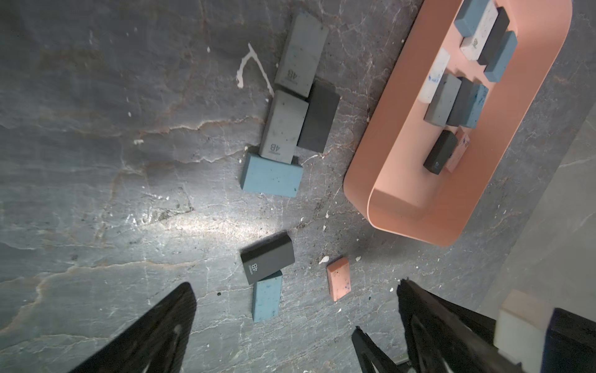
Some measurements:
Prompt: Scanning the picture right to left like Arabic text, which would you reach first, the dark eraser at [445, 144] or the dark block at [323, 99]?
Response: the dark eraser

Prompt: If the arm was aimed at the dark eraser at [445, 144] but stopped at the dark block at [323, 99], on which side of its target did it miss, right or left?
Response: left

Prompt: To stretch a string straight from the camera to one object, which needs the shorter string, the dark eraser at [445, 144] or the dark block at [323, 99]?
Response: the dark block

